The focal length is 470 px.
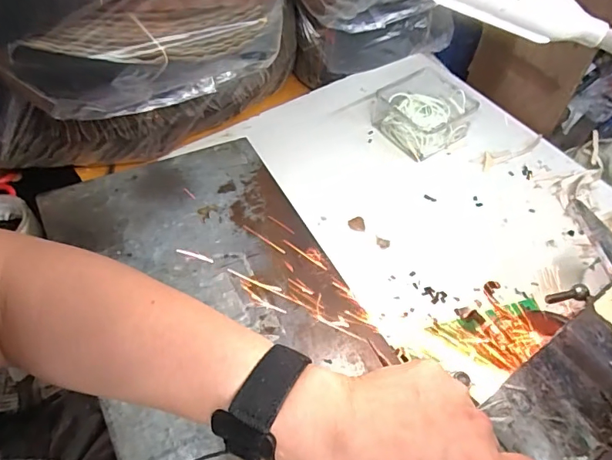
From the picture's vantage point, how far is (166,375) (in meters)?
0.242

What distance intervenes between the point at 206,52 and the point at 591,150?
0.715 metres

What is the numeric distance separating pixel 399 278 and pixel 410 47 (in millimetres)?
409

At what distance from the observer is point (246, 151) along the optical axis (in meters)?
0.588

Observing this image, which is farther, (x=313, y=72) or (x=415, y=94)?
(x=313, y=72)

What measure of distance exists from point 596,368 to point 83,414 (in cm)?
94.2

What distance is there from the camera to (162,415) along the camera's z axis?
0.405m

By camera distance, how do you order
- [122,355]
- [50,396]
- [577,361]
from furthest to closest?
[50,396]
[577,361]
[122,355]

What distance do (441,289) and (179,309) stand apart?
0.312 meters

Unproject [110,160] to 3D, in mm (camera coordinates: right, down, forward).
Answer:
(-268, -95, 644)

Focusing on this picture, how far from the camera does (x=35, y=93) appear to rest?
1.391 feet

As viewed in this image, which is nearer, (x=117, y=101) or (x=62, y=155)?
(x=117, y=101)

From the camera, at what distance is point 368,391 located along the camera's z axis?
24.7 centimetres

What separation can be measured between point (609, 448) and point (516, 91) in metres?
1.619

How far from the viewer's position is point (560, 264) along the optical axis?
0.516 metres

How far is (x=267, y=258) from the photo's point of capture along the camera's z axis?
1.646 ft

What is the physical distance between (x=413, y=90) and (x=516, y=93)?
1.221 meters

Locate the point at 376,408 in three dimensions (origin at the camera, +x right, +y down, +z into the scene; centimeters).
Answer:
(3.6, 9.1, 23.8)

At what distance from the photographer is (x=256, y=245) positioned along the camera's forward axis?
507 millimetres

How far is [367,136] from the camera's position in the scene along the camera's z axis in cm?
62.9

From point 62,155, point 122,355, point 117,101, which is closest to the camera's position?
point 122,355

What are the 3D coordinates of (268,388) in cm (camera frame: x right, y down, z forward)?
(-1.9, 7.9, 23.3)

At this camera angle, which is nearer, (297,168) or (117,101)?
(117,101)
